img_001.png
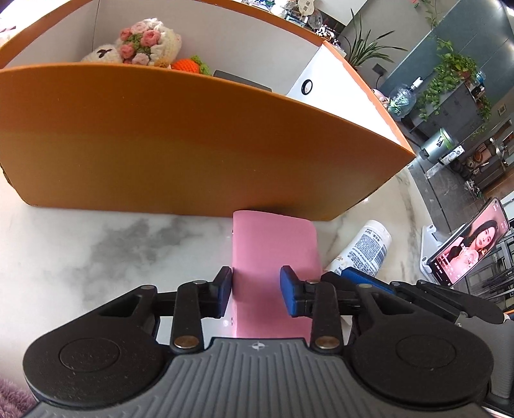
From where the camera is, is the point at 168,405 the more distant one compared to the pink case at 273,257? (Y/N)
N

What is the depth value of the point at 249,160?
135mm

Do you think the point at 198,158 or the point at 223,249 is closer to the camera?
the point at 198,158

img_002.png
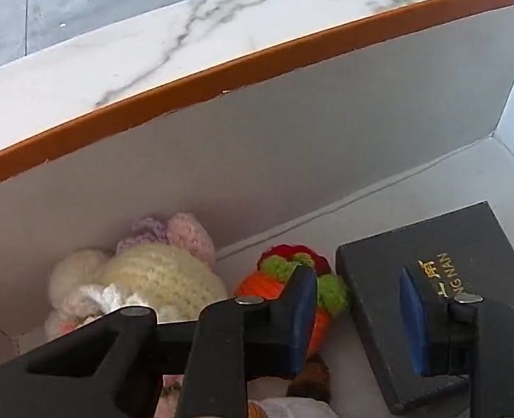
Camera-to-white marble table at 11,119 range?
330mm

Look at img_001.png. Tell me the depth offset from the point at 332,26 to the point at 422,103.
528mm

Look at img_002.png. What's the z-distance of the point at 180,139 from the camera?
182mm

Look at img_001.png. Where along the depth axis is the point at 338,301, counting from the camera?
90mm

